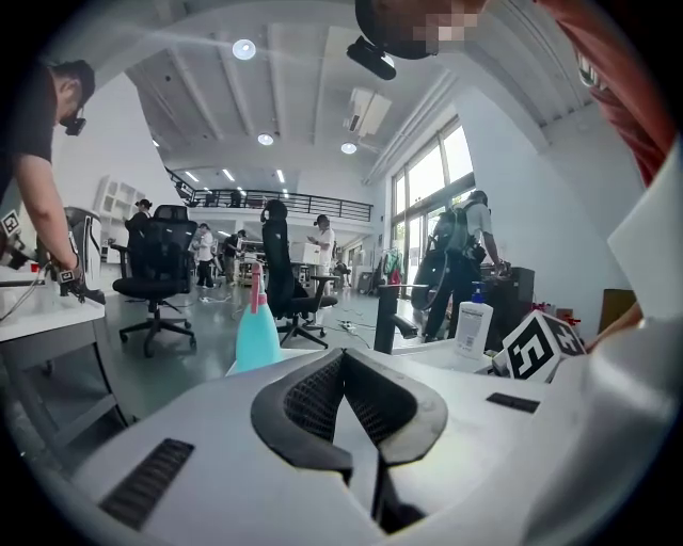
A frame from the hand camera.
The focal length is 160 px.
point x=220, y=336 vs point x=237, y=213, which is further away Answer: Of the pair point x=220, y=336 and point x=237, y=213, the one farther out is point x=237, y=213.
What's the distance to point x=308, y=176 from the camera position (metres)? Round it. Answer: From where the picture was taken, point x=308, y=176 is about 6.0 m away.
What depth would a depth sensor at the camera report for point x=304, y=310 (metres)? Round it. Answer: Point x=304, y=310 sits 1.2 m from the camera.
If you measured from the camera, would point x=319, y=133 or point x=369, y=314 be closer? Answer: Out of point x=319, y=133 and point x=369, y=314, closest to the camera is point x=369, y=314.
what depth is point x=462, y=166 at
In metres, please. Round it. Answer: Point x=462, y=166 sits 2.7 m from the camera.
